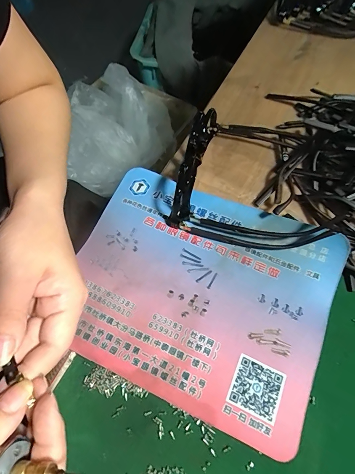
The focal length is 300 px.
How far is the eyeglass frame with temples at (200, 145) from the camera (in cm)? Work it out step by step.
Opposite edges: (197, 112), (330, 235)
True size: about 19.0 cm
Size in the image = sqrt((330 - 197)^2 + (235 - 112)^2) = 181 px
Depth = focal length * true size / size in the image = 300 * 19.0 / 181 = 31.5 cm
